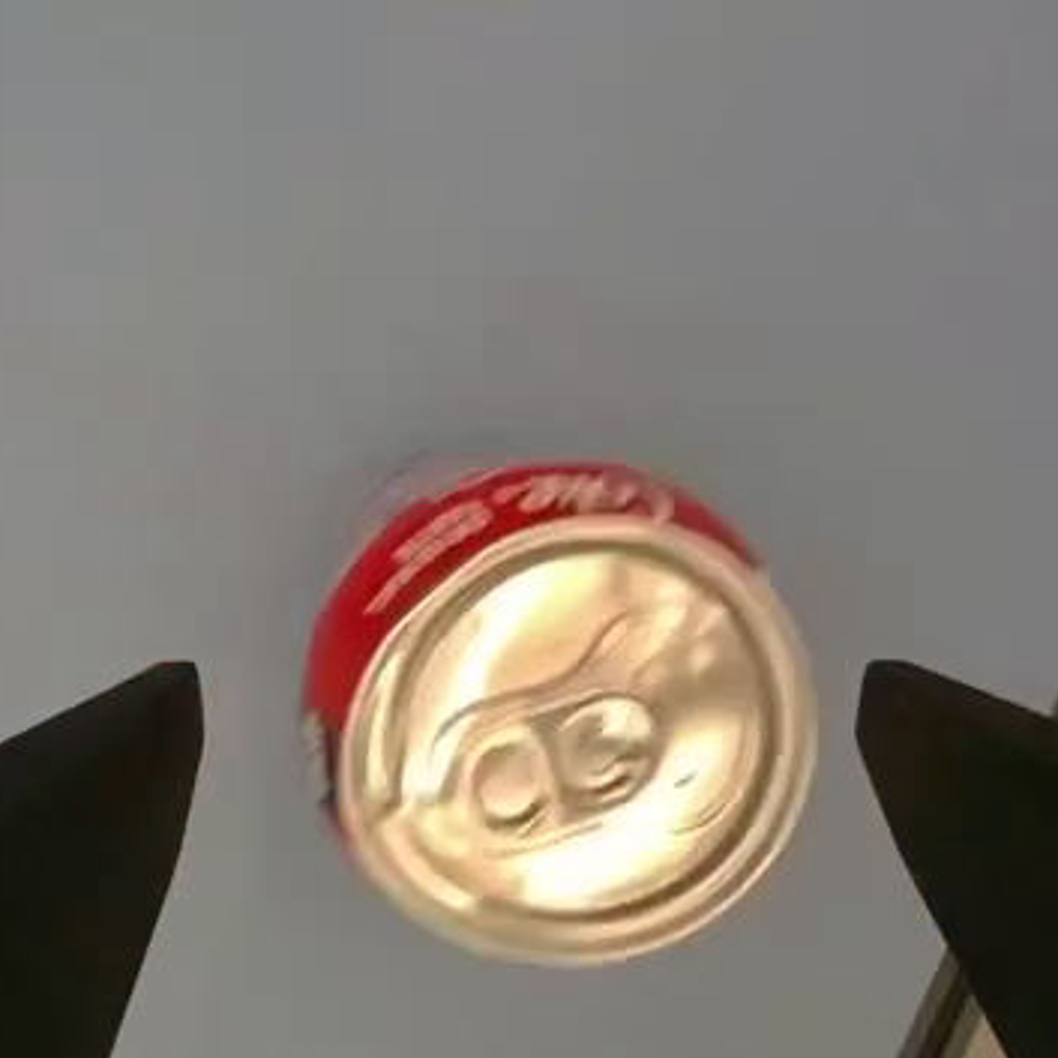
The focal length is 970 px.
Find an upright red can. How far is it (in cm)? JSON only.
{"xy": [558, 708], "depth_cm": 10.6}
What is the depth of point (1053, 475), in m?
0.242
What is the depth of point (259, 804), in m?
0.228
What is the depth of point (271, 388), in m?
0.216
